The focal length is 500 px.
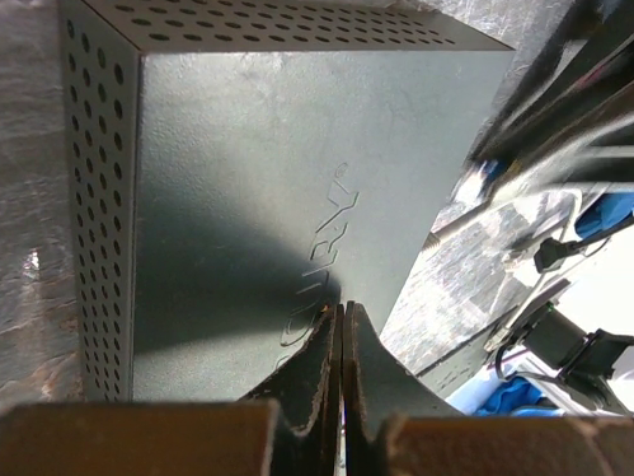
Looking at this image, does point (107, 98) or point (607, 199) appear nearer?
point (107, 98)

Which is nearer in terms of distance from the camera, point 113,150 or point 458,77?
point 113,150

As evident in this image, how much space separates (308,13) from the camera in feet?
0.321

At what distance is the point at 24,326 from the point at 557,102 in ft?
0.616

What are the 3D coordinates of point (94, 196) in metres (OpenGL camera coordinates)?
(-0.038, 0.007, -0.087)

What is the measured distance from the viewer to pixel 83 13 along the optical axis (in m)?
0.071

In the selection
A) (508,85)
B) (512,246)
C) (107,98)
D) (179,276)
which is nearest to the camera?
(107,98)

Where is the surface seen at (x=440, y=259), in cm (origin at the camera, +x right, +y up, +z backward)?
(6.6, -1.1, -26.3)

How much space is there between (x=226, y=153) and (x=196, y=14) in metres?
0.022

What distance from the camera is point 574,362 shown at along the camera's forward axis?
0.569m

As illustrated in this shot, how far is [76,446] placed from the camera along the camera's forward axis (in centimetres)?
3.3

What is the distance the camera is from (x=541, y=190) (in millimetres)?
213

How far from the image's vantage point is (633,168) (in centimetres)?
20.4

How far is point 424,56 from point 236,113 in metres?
0.044

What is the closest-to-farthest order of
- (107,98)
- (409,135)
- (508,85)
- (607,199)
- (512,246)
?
(107,98) → (409,135) → (508,85) → (512,246) → (607,199)

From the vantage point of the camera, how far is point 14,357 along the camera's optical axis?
112 mm

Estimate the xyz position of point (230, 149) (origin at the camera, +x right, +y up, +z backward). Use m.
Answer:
(-0.014, 0.014, -0.082)

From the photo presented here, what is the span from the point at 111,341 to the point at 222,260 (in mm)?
29

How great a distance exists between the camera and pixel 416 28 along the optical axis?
0.113 meters

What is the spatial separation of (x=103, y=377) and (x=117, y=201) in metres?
0.054

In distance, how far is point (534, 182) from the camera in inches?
8.06

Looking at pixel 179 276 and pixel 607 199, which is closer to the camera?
pixel 179 276

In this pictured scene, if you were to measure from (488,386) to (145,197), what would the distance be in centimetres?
76.0
